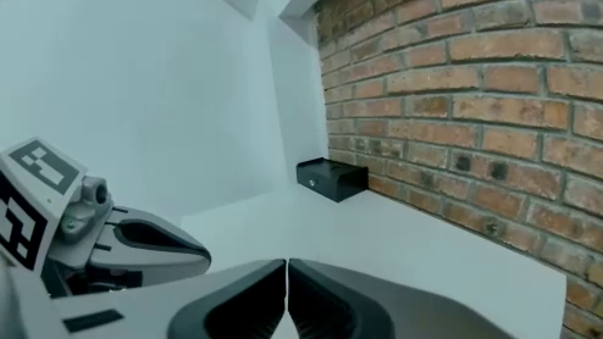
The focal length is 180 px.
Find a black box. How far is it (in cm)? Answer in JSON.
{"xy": [333, 178], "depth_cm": 54.5}
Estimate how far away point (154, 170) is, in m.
0.638
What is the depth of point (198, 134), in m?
0.685
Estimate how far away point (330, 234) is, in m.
0.412
